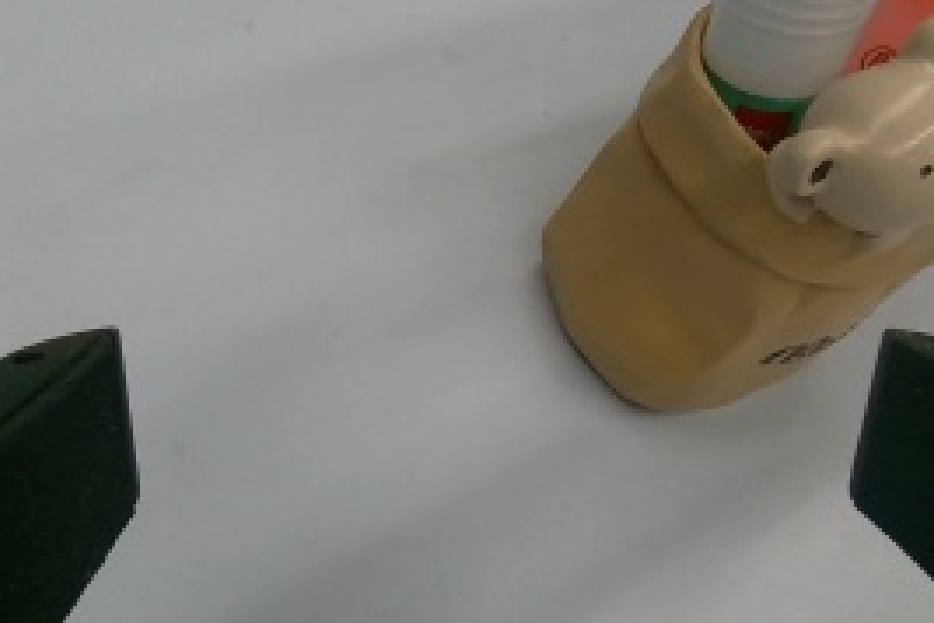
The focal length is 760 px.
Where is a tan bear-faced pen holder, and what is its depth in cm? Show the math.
Position in the image: (708, 288)
Opposite edges: (662, 70), (873, 308)
Apparent span = sqrt((873 - 662)^2 + (308 - 70)^2) = 318 px
True span: about 6.8 cm
Depth = focal length * true span / apparent span = 760 * 6.8 / 318 = 16.3 cm
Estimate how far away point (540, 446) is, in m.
0.187
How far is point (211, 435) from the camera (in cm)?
17.2
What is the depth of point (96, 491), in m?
0.082
